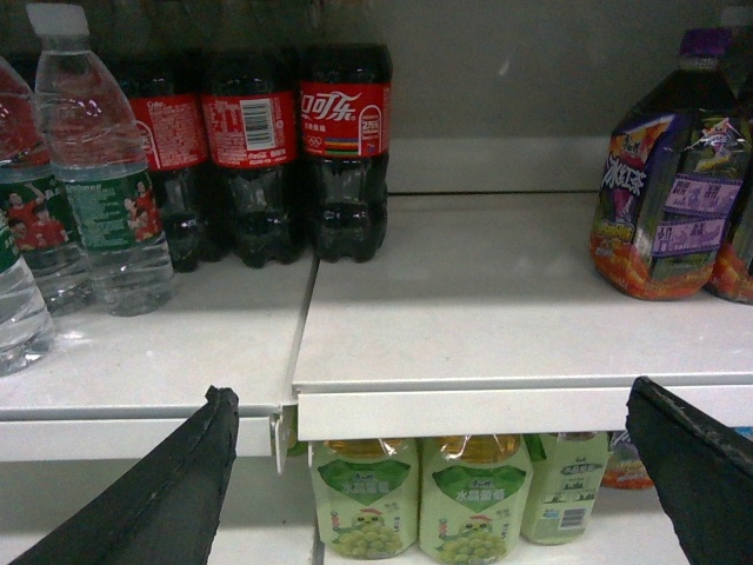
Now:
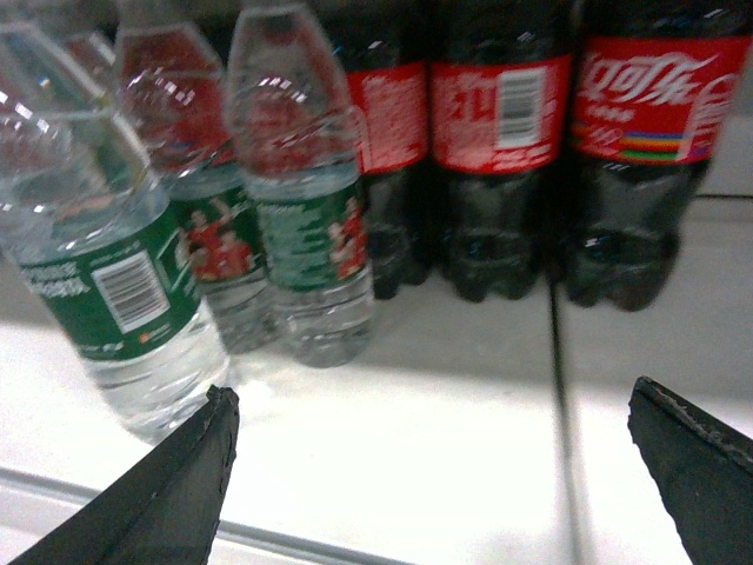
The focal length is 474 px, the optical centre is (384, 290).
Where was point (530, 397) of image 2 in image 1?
[284, 316]
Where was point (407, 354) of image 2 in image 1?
[201, 302]
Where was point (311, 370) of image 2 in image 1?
[121, 318]
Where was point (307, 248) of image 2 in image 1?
[107, 217]
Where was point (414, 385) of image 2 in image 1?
[203, 319]
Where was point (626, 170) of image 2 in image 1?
[332, 162]
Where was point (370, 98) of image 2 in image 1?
[153, 116]
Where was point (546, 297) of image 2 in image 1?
[310, 261]
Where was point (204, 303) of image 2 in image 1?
[22, 259]
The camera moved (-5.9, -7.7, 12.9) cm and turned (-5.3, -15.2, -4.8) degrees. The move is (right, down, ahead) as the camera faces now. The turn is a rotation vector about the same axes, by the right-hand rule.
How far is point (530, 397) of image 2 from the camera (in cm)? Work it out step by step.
Same point in image 1: (284, 316)
Lens distortion: small
Without the rotation = (284, 316) rotated by (5.3, 15.2, 4.8) degrees = (411, 269)
Shift in y = 269 - 397 = -128 px
Pixels from centre = 269 - 290 = -21 px
Depth = (focal length * move down - pixels from centre * move ahead) / shift = (474 * (-7.7) - (-21) * 12.9) / (-128) = (-3649.8 - (-270.9)) / (-128) = -3378.9 / (-128) = 26.4 cm
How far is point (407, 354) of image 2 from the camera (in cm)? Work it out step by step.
Same point in image 1: (201, 302)
Lens distortion: small
Without the rotation = (201, 302) rotated by (5.3, 15.2, 4.8) degrees = (336, 249)
Shift in y = 249 - 354 = -105 px
Pixels from centre = 249 - 290 = -41 px
Depth = (focal length * move down - pixels from centre * move ahead) / shift = (474 * (-7.7) - (-41) * 12.9) / (-105) = (-3649.8 - (-528.9)) / (-105) = -3120.9 / (-105) = 29.7 cm
